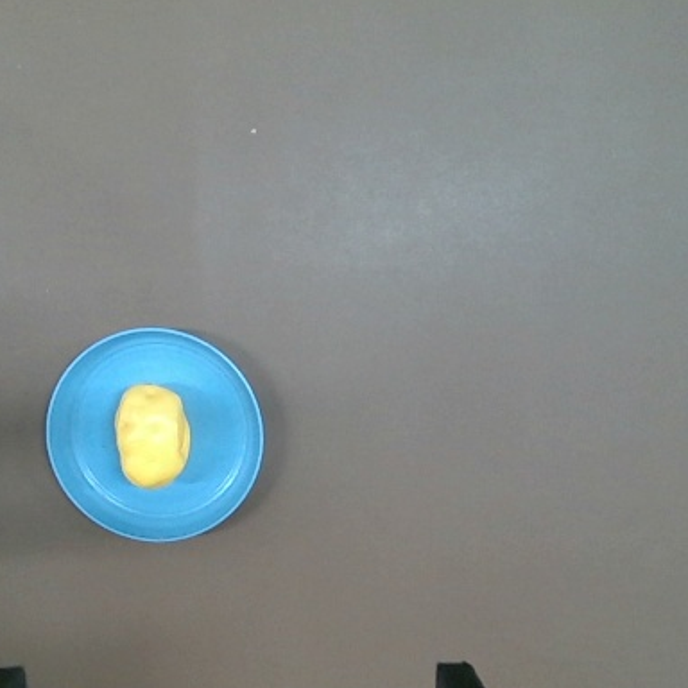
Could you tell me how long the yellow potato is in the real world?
89 millimetres
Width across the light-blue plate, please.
196 millimetres
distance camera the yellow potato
594 millimetres
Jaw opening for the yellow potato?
61 millimetres
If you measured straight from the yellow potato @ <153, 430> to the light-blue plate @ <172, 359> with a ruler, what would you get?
74 millimetres
